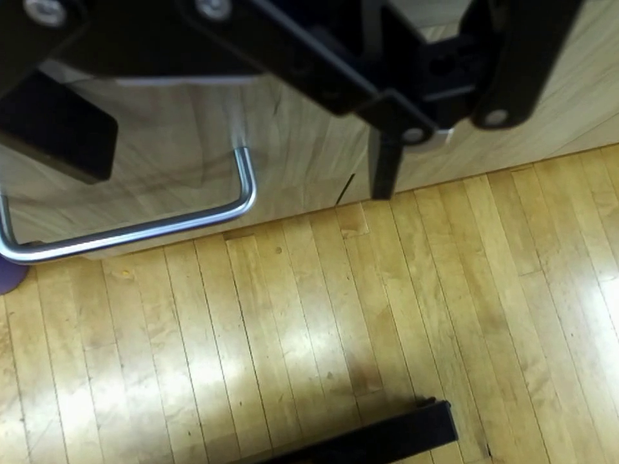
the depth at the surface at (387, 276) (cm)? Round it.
Approx. 96 centimetres
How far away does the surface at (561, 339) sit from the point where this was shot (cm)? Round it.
Approx. 97 centimetres
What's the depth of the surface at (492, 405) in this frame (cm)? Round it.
Approx. 93 centimetres
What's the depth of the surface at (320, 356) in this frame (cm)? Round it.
Approx. 92 centimetres
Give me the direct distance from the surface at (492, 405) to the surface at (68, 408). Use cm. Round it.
Approx. 80 centimetres
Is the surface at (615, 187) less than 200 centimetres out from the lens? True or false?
True
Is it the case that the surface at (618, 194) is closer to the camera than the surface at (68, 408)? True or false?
False
